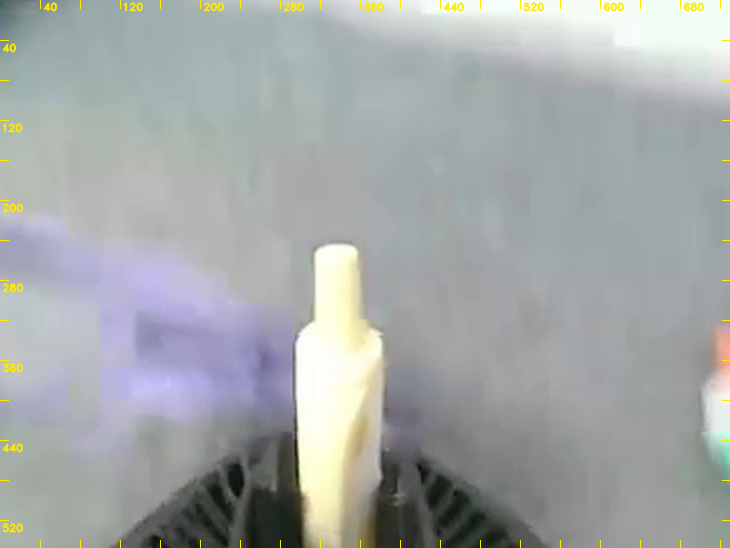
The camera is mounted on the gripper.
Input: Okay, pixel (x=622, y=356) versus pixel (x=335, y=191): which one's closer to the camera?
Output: Pixel (x=622, y=356).
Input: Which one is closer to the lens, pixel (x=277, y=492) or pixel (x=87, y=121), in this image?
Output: Pixel (x=277, y=492).
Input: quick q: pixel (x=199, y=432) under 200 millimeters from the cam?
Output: No.
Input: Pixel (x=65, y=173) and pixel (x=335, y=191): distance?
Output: 157 millimeters.
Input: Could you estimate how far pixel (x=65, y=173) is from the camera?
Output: 522 millimeters.
